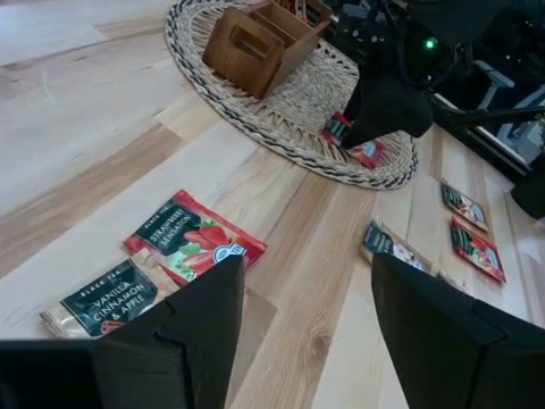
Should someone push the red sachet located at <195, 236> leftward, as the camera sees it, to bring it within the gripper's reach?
no
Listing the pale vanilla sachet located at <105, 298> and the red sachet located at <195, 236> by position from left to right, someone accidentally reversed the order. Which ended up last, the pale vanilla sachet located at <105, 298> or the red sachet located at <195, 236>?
the pale vanilla sachet
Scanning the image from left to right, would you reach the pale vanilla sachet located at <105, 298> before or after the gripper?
before
